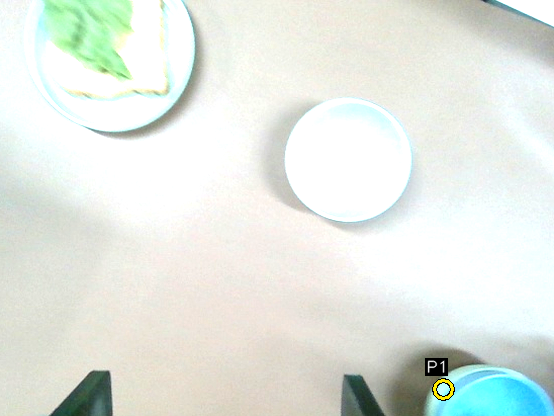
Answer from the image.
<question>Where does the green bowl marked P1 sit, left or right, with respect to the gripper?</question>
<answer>right</answer>
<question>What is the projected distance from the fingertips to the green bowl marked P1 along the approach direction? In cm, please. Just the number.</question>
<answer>28.1</answer>
